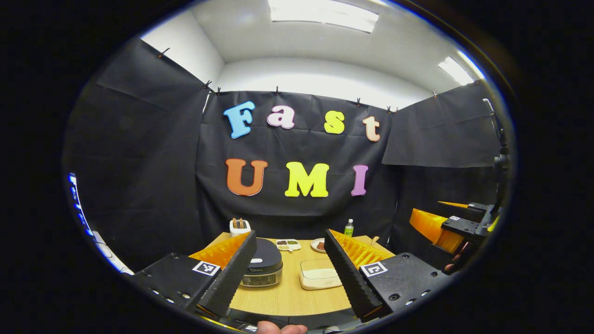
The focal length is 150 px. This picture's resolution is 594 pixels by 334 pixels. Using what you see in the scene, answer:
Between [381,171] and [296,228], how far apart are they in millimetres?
851

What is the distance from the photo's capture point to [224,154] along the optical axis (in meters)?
1.016

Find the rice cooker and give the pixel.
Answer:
(262, 266)

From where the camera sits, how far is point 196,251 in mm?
758

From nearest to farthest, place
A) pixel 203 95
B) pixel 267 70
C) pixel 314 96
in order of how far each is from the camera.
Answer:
pixel 203 95
pixel 314 96
pixel 267 70

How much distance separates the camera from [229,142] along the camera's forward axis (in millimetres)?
1026

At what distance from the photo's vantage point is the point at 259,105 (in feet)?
3.508

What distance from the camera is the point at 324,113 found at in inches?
43.90

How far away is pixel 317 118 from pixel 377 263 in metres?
1.178

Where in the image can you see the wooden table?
[287,299]

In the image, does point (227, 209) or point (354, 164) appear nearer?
point (227, 209)

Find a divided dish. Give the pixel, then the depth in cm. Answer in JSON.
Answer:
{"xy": [287, 243], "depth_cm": 80.0}

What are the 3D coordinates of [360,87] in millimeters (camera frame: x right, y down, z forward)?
(799, -1135, 1437)

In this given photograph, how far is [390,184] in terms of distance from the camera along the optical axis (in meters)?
1.060

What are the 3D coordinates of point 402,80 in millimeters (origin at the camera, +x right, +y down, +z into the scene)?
(1582, -1492, 1359)

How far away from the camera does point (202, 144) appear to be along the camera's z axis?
0.958 m

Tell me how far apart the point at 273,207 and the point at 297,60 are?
2150 mm

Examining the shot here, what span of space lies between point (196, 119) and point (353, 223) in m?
1.515

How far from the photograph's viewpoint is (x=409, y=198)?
0.934 m

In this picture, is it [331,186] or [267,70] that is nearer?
[331,186]

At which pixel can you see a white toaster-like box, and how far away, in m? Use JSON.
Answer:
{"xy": [240, 226], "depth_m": 0.748}
